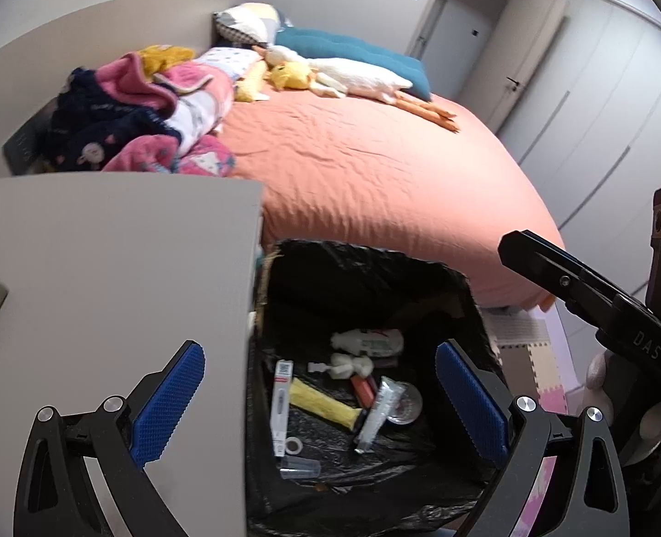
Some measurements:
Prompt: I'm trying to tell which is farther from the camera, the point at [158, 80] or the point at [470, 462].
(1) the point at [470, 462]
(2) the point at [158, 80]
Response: 2

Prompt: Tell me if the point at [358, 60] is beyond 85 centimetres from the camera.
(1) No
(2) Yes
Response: 2

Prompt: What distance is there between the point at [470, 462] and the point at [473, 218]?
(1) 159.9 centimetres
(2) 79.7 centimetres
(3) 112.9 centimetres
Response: 2

